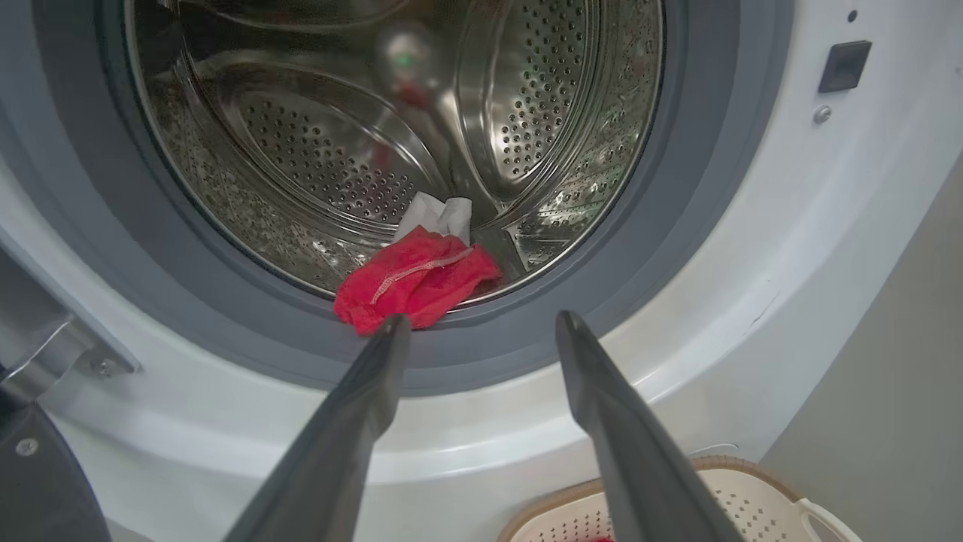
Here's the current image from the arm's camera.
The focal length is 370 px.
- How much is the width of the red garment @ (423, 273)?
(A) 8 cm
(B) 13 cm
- A
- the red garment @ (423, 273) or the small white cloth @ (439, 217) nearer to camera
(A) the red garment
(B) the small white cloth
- A
